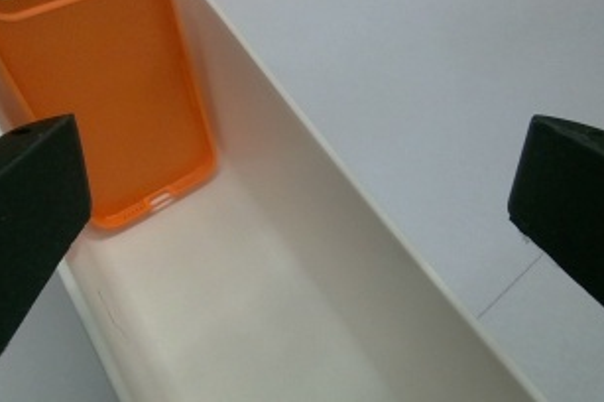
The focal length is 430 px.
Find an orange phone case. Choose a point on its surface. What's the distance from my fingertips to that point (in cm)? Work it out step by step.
Where the fingertips would meet: at (290, 147), depth ≈ 10.8 cm
Orange phone case: at (81, 40), depth ≈ 17.3 cm
Ahead = object depth - fingertip depth = 17.3 - 10.8 = 6.5 cm
Right of the fingertips ≈ -8.2 cm
Down from the fingertips ≈ -4.6 cm
Distance = √(ahead² + right² + down²) = √(6.5² + (-8.2)² + (-4.6)²) = 11.4 cm
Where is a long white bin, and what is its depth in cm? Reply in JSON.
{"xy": [260, 298], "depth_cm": 21.3}
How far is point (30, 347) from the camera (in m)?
0.191
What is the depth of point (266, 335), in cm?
20.5
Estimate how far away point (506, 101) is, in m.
0.303
